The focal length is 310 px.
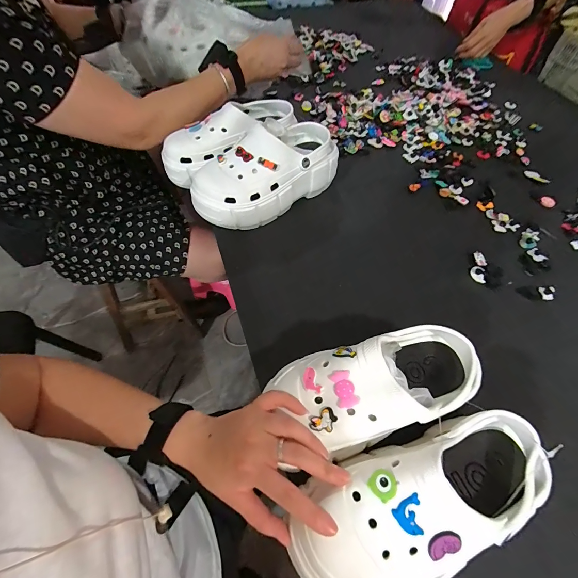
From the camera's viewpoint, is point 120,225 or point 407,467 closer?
point 407,467

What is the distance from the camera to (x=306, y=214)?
554 mm

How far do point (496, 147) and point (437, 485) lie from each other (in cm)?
73.8

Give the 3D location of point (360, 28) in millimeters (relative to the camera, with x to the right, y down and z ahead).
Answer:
(272, -992, 1168)

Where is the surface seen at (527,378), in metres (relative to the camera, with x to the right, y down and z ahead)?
(0.324, 0.121, 0.416)

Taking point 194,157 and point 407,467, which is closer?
point 407,467

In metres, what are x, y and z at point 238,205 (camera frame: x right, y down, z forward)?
(-0.081, -0.133, 0.489)

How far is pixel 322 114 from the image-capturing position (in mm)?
737

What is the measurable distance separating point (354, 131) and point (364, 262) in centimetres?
38.5

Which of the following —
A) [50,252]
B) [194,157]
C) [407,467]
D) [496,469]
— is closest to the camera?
[407,467]

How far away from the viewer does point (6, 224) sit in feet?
2.186

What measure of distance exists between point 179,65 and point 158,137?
0.249 meters

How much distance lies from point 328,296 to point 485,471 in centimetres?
26.7

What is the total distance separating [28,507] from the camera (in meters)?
0.190

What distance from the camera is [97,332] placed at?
4.146 feet

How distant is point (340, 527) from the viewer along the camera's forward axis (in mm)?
253

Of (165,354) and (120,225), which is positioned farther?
(165,354)

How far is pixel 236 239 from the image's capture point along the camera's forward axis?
1.728 ft

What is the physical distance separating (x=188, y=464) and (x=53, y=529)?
118 mm

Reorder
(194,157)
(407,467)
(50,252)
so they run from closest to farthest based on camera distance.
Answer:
(407,467) < (194,157) < (50,252)

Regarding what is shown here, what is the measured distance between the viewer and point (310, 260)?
493mm

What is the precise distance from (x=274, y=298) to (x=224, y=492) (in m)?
0.255

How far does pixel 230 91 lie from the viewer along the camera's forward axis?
609 mm
